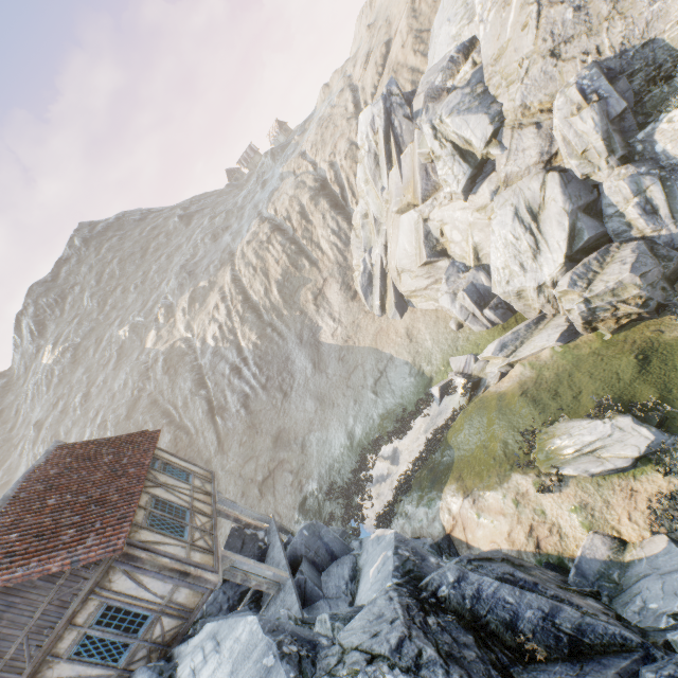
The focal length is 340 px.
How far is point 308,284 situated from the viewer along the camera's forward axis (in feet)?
123

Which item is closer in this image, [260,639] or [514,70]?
[260,639]

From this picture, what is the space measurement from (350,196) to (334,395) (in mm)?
21308

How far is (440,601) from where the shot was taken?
7.87 metres

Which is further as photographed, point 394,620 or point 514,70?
point 514,70

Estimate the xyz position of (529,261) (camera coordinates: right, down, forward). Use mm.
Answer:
(9404, -3851, 16766)

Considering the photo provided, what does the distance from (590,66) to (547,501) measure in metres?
16.8

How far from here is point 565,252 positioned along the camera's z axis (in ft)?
49.7

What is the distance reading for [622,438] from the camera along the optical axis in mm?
10891

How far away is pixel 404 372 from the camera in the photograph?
2448 centimetres

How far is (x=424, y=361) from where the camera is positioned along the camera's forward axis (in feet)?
76.9

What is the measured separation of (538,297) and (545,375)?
403 cm

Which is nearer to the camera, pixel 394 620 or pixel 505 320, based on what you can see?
pixel 394 620

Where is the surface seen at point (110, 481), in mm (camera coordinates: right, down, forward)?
(-7566, 4722, 11234)

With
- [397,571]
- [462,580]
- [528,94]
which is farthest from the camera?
[528,94]

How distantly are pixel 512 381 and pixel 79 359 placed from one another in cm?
8102

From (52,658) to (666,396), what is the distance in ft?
62.4

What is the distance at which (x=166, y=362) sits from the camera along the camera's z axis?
155 feet

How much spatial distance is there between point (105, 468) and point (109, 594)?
456cm

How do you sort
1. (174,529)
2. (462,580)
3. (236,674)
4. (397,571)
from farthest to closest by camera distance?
(174,529) → (397,571) → (462,580) → (236,674)

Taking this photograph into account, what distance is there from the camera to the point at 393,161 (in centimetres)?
2584

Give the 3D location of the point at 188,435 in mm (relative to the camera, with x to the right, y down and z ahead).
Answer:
(-16797, 10785, 37719)

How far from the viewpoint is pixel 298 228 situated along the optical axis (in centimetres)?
4112
